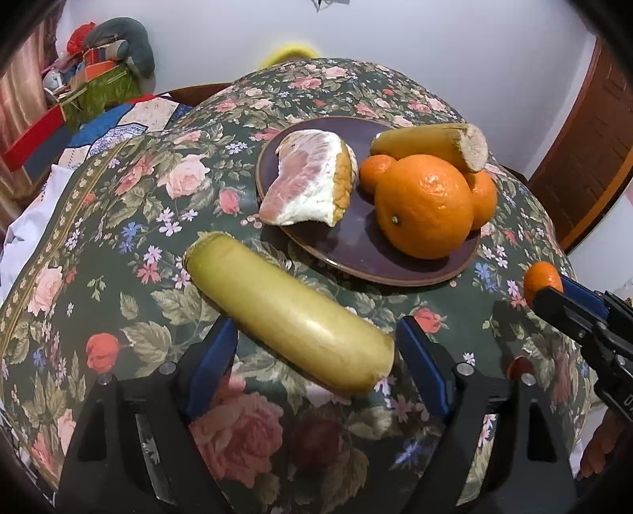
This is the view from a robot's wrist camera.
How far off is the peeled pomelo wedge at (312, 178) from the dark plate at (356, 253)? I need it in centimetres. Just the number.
5.5

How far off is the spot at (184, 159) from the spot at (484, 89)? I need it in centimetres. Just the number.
183.0

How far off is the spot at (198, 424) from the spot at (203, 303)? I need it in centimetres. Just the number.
6.4

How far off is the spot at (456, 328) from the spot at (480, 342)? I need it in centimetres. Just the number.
2.2

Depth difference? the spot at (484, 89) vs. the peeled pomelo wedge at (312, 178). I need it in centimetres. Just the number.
91.9

